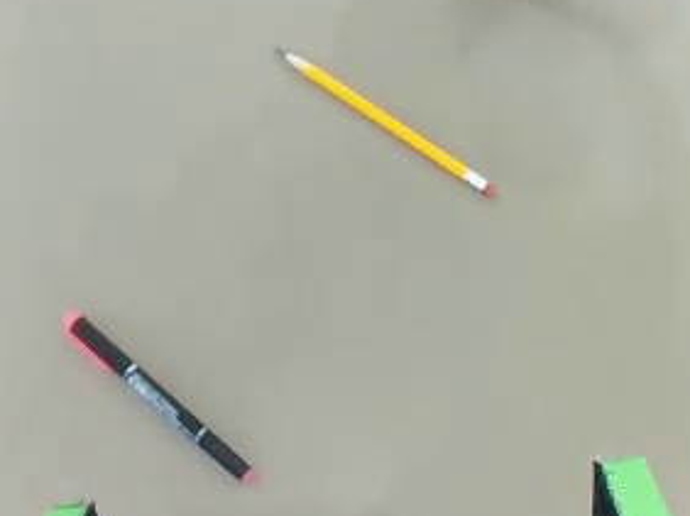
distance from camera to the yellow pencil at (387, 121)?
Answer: 53 cm from the camera.
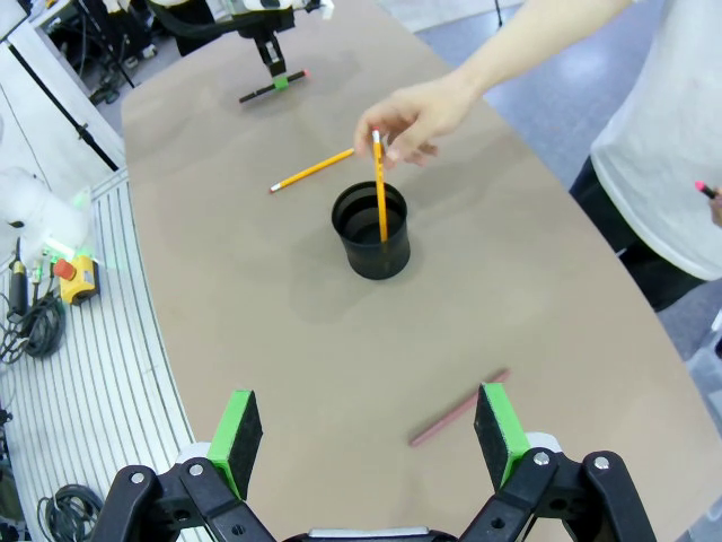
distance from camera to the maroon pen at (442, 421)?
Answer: 44 cm from the camera.
